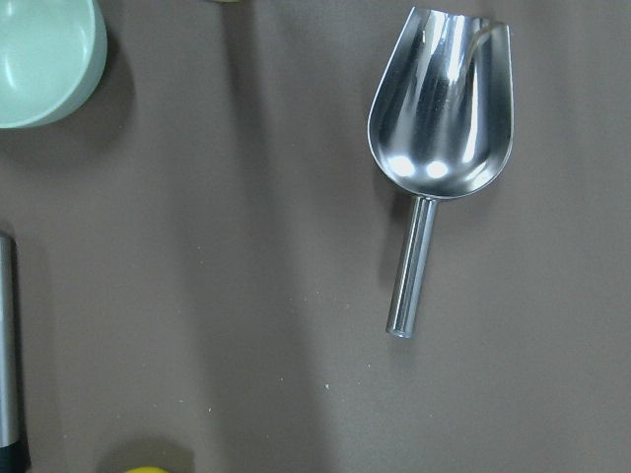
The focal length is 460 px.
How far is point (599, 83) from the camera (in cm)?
33.4
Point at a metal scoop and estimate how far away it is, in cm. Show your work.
Location: (441, 112)
Edges: (385, 172), (499, 172)
Apparent size = 499 - 385 = 114 px
Physical size: about 7.5 cm
Depth = focal length * physical size / apparent size = 460 * 7.5 / 114 = 30.3 cm
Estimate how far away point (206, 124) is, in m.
0.359
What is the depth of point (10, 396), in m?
0.365
